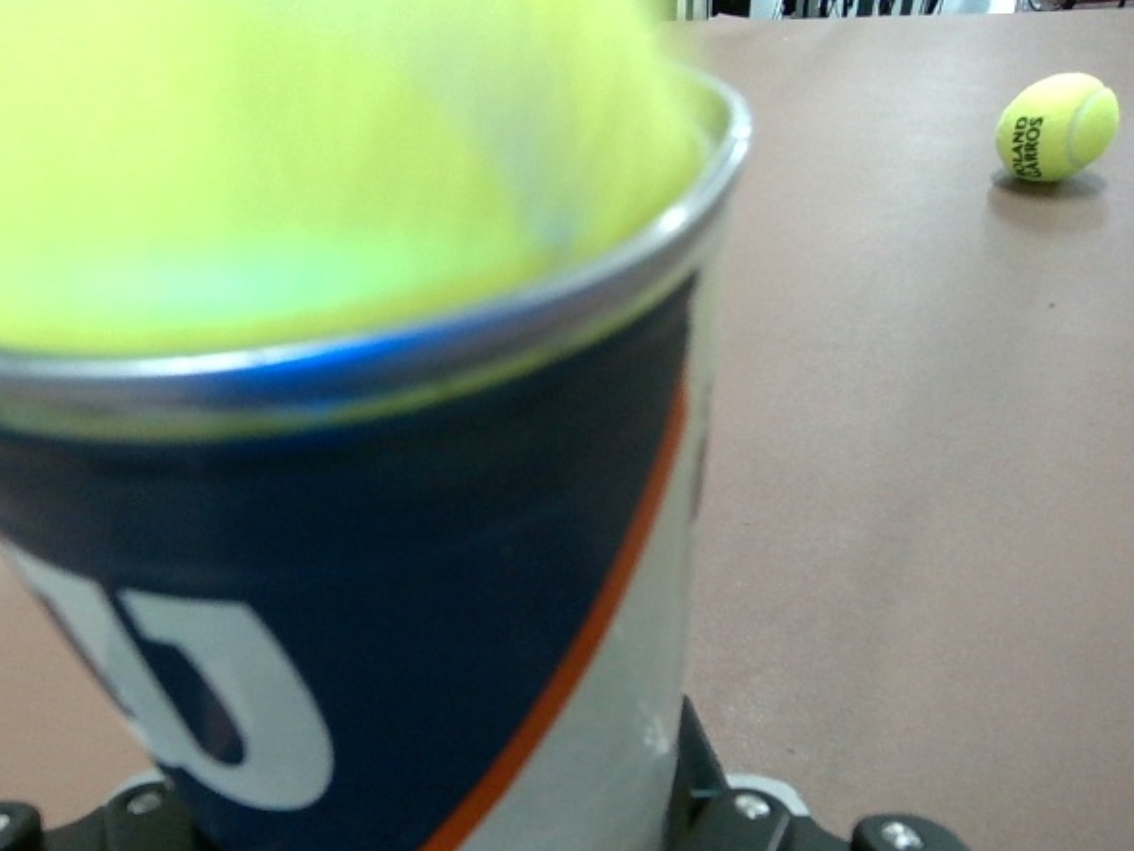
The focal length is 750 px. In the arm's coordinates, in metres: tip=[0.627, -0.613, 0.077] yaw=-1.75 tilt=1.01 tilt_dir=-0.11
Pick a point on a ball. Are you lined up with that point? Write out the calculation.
Ball: pixel (287, 153)
Where the gripper would land if it went straight down: (477, 750)
Offset right in the image ≈ 0.002 m
Offset up in the image ≈ -0.010 m, after correcting for the viewing angle (in raw pixels, the point is above the landing spot)
Image right, in the arm's axes = (cos(yaw), sin(yaw)) = (cos(-1.75), sin(-1.75)) = (-0.178, -0.984)
Image up, in the arm's axes = (-sin(yaw), cos(yaw)) = (0.984, -0.178)
Move = offset right × image right + offset up × image up = 0.002 × (-0.178, -0.984) + (-0.010) × (0.984, -0.178) = (-0.010, 0.000) m
Goal = tip + move = (0.627, -0.613) + (-0.010, 0.000) = (0.617, -0.613) m
Length of the move = √((-0.010)² + 0.000²) = 0.010 m
Lined up (within 0.02 m)? 0.010 < 0.02, so yes
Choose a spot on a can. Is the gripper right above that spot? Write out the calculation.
Can: pixel (443, 576)
Where the gripper would land if it went straight down: (477, 750)
Offset right in the image ≈ 0.015 m, after correcting for the viewing angle (in raw pixels, the point is left of the landing spot)
Offset up in the image ≈ -0.044 m, after correcting for the viewing angle (in raw pixels, the point is above the landing spot)
Image right, in the arm's axes = (cos(yaw), sin(yaw)) = (cos(-1.75), sin(-1.75)) = (-0.178, -0.984)
Image up, in the arm's axes = (-sin(yaw), cos(yaw)) = (0.984, -0.178)
Move = offset right × image right + offset up × image up = 0.015 × (-0.178, -0.984) + (-0.044) × (0.984, -0.178) = (-0.046, -0.007) m
Goal = tip + move = (0.627, -0.613) + (-0.046, -0.007) = (0.581, -0.620) m
Length of the move = √((-0.046)² + (-0.007)²) = 0.047 m
Lined up (within 0.02 m)? 0.047 ≥ 0.02, so no
